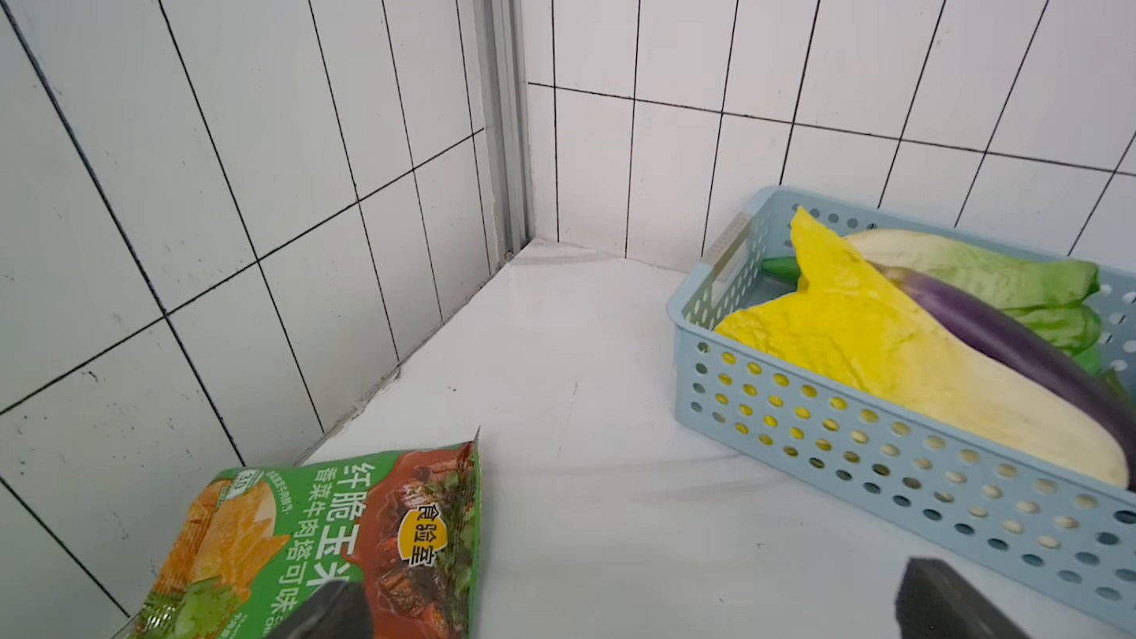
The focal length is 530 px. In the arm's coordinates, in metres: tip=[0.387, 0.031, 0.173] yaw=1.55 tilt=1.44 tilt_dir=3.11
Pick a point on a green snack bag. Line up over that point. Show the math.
Green snack bag: pixel (374, 520)
Where the gripper would land: below the picture
Error right in the picture ≈ -0.099 m
Error up in the picture ≈ 0.098 m
Picture right, in the arm's axes = (cos(yaw), sin(yaw)) = (cos(1.55), sin(1.55)) = (0.021, 1.000)
Picture up, in the arm's axes = (-sin(yaw), cos(yaw)) = (-1.000, 0.021)
Move = error right × picture right + error up × picture up = -0.099 × (0.021, 1.000) + 0.098 × (-1.000, 0.021) = (-0.100, -0.097) m
New position = tip + move = (0.387, 0.031) + (-0.100, -0.097) = (0.287, -0.066) m
Distance to move = √((-0.100)² + (-0.097)²) = 0.139 m
Lined up to begin with (within 0.02 m)? 0.139 ≥ 0.02, so no
